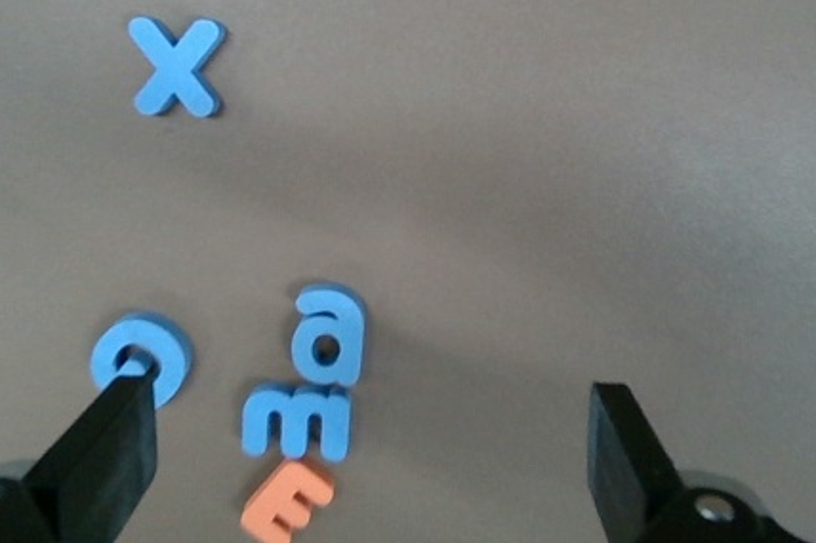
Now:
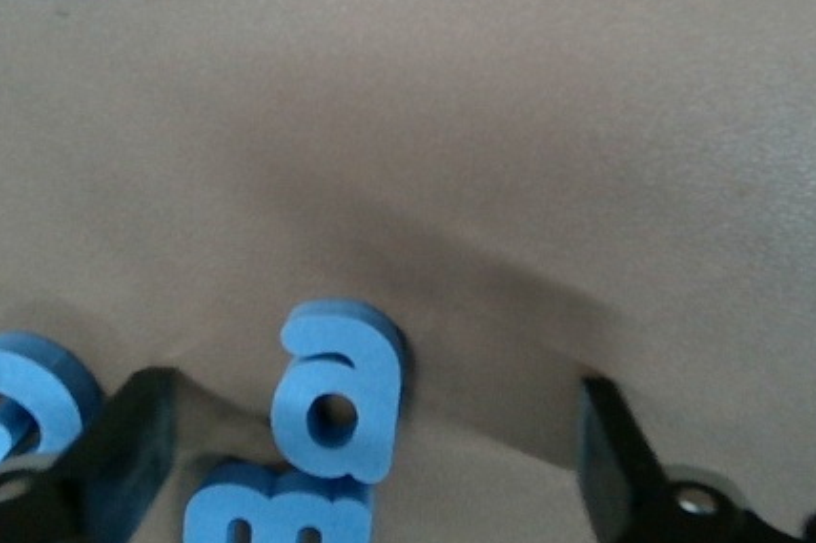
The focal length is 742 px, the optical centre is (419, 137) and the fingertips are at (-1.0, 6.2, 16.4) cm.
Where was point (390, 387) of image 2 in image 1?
[358, 330]
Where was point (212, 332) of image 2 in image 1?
[257, 304]
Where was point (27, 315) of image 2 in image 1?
[150, 300]
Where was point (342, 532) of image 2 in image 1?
[333, 416]
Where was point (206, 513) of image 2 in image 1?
[255, 409]
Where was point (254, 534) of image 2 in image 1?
[283, 420]
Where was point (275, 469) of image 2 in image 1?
[294, 380]
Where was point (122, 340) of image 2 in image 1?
[205, 311]
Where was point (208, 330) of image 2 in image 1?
[255, 303]
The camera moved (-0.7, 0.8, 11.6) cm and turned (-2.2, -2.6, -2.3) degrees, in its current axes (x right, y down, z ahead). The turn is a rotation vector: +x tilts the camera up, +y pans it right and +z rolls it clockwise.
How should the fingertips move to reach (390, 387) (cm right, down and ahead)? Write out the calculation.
Same point in image 1: (358, 330)
Lens distortion: small
Without the rotation = (358, 330) rotated by (2.2, 2.6, 2.3) degrees = (385, 297)
Disparity in y = 297 − 387 = -90 px
Pixels from centre = 297 − 137 = 160 px
Depth = (focal length × move down − pixels from centre × move ahead) ÷ disparity = (742 × 0.8 − 160 × 11.6) ÷ (-90) = (593.6 − 1856) ÷ (-90) = -1262.4 ÷ (-90) = 14.0 cm
Right of the camera = (x − centre x) × depth ÷ focal length = (390 − 419) × 14.0 ÷ 742 = -0.5 cm
Down from the camera = (y − centre y) × depth ÷ focal length = (387 − 137) × 14.0 ÷ 742 = 4.7 cm
From the fingertips = (right, down, depth) − fingertips = (-0.5, 4.7, 14.0) − (-1.0, 6.2, 16.4) = (0.5, -1.5, -2.4) cm
Would closing now pinch that exact spot? maybe
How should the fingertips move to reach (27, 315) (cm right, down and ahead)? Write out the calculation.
Same point in image 1: (150, 300)
Lens distortion: small
Without the rotation = (150, 300) rotated by (2.2, 2.6, 2.3) degrees = (184, 258)
Disparity in x = 184 − 27 = 157 px
Pixels from centre = 184 − 419 = -235 px
Depth = (focal length × move right − pixels from centre × move ahead) ÷ disparity = (742 × (-0.7) − (-235) × 11.6) ÷ 157 = (-519.4 − (-2726)) ÷ 157 = 2206.6 ÷ 157 = 14.1 cm
Right of the camera = (x − centre x) × depth ÷ focal length = (27 − 419) × 14.1 ÷ 742 = -7.4 cm
Down from the camera = (y − centre y) × depth ÷ focal length = (315 − 137) × 14.1 ÷ 742 = 3.4 cm
From the fingertips = (right, down, depth) − fingertips = (-7.4, 3.4, 14.1) − (-1.0, 6.2, 16.4) = (-6.4, -2.8, -2.3) cm
Would closing now pinch that exact spot? no
